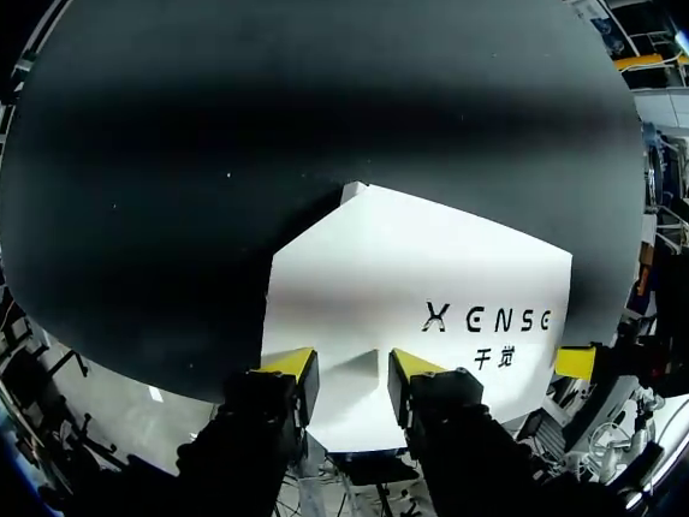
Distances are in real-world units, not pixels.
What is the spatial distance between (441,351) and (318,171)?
0.129 metres

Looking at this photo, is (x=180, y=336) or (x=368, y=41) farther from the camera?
(x=180, y=336)

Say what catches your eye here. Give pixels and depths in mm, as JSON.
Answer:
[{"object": "box", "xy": [425, 278], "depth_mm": 124}]

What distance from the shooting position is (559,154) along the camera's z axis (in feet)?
0.574

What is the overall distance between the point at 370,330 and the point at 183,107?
0.601ft

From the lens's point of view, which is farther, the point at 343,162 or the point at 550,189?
the point at 550,189

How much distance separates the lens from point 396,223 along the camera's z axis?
4.68 inches

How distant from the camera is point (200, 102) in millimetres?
125

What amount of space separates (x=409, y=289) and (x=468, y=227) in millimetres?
47

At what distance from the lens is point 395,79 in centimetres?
14.1

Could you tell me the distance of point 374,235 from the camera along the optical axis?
0.117 metres

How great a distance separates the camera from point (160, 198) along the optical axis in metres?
0.135

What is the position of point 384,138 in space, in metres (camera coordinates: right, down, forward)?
(0.025, -0.078, 0.150)

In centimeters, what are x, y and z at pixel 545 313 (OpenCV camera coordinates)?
(15.2, 4.2, 14.6)

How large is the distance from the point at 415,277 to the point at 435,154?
3.65 inches

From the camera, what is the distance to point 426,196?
6.42 inches

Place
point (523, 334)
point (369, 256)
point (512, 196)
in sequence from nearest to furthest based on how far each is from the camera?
point (369, 256) < point (523, 334) < point (512, 196)

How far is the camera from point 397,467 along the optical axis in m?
0.740
